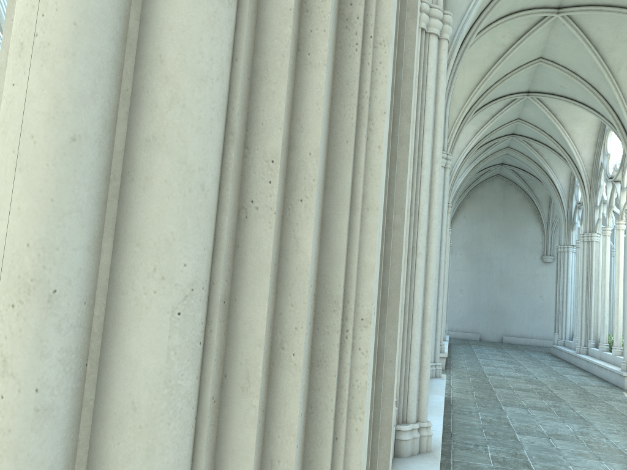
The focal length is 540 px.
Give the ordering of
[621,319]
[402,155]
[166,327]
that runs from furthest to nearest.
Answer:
[621,319], [402,155], [166,327]

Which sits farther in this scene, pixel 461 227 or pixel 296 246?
pixel 461 227

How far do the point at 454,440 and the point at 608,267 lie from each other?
1130cm

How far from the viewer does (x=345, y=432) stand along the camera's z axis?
74 centimetres

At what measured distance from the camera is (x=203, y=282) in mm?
667

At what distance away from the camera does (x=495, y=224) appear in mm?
25439

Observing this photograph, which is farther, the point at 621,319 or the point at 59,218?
the point at 621,319

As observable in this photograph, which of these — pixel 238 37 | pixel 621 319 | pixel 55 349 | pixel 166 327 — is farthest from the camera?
pixel 621 319

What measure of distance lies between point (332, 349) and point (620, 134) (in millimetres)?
14344

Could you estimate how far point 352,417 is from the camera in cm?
75

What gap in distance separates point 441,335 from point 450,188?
6.53 m

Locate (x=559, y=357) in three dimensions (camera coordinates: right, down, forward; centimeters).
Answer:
(861, 428, 1902)

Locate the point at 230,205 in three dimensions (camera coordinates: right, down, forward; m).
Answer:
(-0.11, -0.04, 0.69)

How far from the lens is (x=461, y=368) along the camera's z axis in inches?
524

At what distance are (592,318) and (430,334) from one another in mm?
14186

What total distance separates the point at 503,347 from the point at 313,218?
22881 mm

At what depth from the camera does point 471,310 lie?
2522 centimetres

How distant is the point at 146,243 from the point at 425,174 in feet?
13.3

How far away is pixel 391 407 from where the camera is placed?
44.8 inches

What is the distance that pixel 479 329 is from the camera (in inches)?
985

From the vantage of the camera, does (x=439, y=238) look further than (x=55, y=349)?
Yes

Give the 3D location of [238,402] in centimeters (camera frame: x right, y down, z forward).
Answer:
(-9, 21, 69)

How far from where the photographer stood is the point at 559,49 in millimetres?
12707
